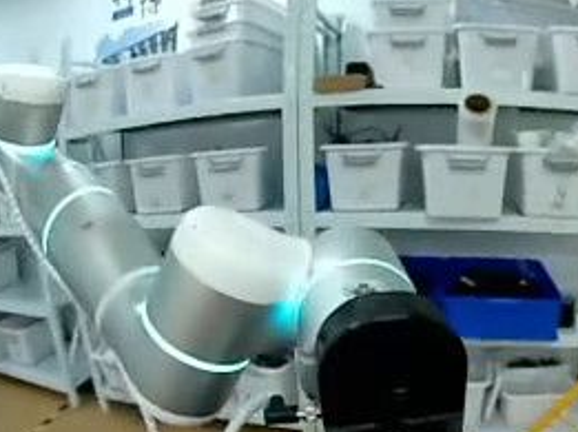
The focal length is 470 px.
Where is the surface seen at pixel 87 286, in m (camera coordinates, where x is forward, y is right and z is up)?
(0.394, -0.186, -0.055)

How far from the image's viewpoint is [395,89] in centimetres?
147.4

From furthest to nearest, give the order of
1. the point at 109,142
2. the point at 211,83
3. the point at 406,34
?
1. the point at 109,142
2. the point at 211,83
3. the point at 406,34

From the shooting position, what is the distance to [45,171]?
1.598 feet

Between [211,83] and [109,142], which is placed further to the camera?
[109,142]

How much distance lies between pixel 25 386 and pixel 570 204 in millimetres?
3046

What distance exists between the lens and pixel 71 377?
2.239 m

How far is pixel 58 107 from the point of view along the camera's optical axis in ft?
1.747

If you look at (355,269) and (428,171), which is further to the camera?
(428,171)

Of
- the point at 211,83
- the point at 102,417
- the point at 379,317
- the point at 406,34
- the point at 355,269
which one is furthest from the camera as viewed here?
the point at 102,417

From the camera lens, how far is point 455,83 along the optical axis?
1.608m

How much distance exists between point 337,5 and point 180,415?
2044 mm

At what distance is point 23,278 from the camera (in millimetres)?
2903

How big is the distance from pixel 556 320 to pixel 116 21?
2.698m

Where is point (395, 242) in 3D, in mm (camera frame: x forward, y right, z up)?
(2076, 479, -118)

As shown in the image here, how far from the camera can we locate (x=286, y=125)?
5.336 ft

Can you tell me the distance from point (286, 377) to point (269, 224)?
1.998ft

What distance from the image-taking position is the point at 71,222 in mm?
421

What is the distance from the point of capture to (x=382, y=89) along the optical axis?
1488 mm

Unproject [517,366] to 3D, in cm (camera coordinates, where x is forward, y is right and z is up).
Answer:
(171.3, 94.1, -62.6)

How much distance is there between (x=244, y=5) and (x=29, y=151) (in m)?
1.309

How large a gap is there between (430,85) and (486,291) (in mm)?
814

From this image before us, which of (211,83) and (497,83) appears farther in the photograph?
(211,83)
